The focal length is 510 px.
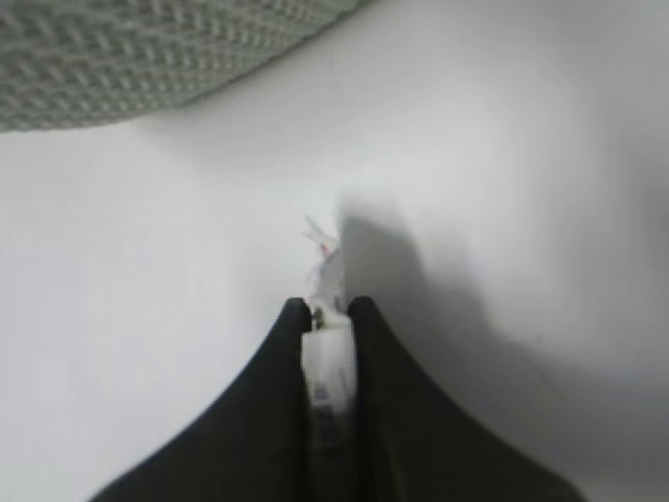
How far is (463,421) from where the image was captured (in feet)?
0.24

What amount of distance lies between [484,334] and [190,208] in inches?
3.07

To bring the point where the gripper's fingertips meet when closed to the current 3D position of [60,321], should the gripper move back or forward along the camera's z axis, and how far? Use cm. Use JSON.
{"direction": "forward", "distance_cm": 3.0}

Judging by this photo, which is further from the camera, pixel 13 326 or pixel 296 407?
pixel 13 326

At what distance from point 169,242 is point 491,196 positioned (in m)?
0.08

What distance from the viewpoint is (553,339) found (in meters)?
0.10

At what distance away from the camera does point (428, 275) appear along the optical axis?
111 millimetres

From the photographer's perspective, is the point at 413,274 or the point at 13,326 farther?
the point at 13,326

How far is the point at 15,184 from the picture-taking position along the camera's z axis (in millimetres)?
156

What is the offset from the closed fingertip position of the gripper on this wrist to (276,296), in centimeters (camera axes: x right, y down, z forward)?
(-1.3, -1.0, 0.3)

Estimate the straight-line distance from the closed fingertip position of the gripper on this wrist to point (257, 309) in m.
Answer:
0.02

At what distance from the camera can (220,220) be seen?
13.0 centimetres

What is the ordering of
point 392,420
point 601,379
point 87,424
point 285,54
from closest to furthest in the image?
point 392,420, point 601,379, point 285,54, point 87,424

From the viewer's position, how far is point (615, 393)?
0.324 feet

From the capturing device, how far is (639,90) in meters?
0.10

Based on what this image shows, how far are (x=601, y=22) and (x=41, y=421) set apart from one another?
17.9cm

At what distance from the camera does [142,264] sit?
13.9 cm

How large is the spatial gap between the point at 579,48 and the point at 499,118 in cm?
1.9

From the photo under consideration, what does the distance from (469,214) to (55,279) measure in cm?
12.0

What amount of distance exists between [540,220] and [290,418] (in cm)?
6.2

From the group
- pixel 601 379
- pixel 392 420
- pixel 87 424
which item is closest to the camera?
pixel 392 420

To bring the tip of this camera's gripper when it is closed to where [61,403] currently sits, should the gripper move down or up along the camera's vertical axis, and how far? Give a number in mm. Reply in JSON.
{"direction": "down", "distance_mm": 25}

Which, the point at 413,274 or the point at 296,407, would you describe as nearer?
the point at 296,407

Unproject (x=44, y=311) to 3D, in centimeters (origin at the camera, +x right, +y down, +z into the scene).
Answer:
(-8.7, 2.3, 15.4)

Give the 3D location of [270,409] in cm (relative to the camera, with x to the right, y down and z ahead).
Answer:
(-1.0, 2.6, 7.6)

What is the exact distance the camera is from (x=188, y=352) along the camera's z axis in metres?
0.14

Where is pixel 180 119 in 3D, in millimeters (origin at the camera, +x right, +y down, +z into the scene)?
(-40, -29, 133)
